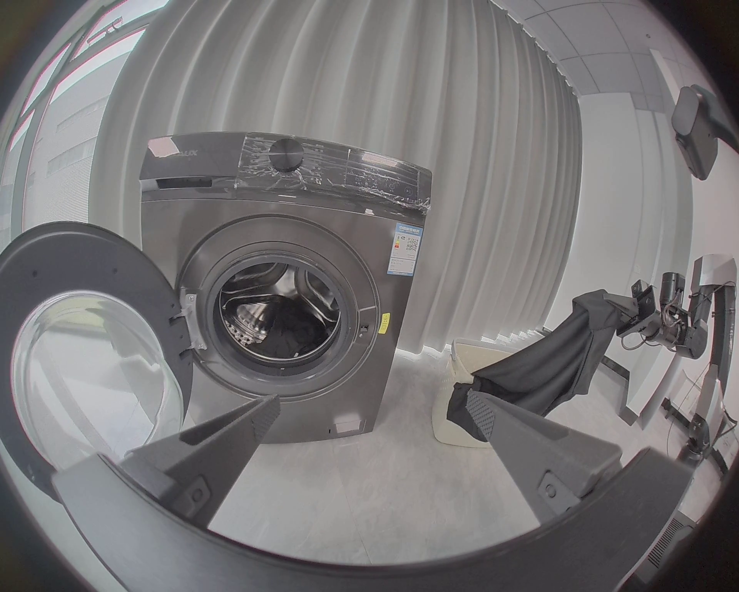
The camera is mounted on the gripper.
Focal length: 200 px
Distance of pixel (x=456, y=375) relative to pixel (x=345, y=306)? In meters, please. Digits only.
0.437
what is distance between pixel (x=362, y=237) and pixel (x=334, y=277)
In meters, please. Digits only.
0.098
Is the distance from the camera to pixel (x=441, y=343) smaller than the distance from the camera to pixel (x=229, y=308)?
no
the depth at pixel (x=345, y=306)? In meters, please. Digits only.
0.427
